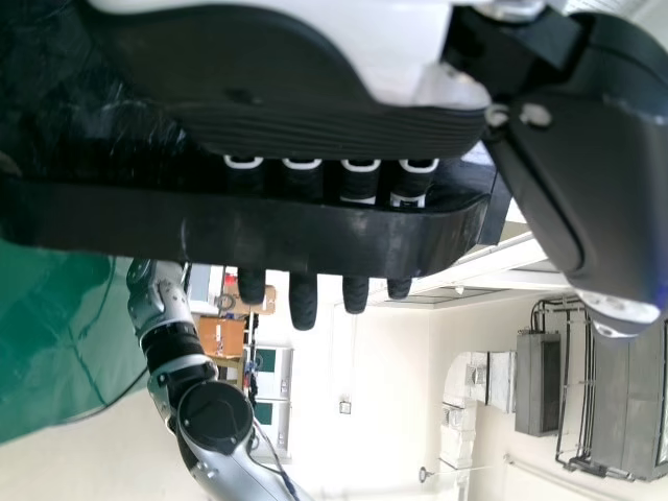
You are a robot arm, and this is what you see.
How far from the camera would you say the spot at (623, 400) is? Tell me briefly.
2.53 m or so.
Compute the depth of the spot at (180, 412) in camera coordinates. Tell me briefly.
0.31 m or so.
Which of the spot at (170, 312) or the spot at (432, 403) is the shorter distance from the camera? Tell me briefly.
Looks like the spot at (170, 312).
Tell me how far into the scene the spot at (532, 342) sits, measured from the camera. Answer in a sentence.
The camera is 3.47 m from the spot at (532, 342).
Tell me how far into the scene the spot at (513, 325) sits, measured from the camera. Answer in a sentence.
The camera is 3.89 m from the spot at (513, 325).
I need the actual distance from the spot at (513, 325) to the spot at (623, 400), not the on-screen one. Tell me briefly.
1.48 m or so.
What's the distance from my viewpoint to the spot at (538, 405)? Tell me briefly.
Close to 3.24 m.
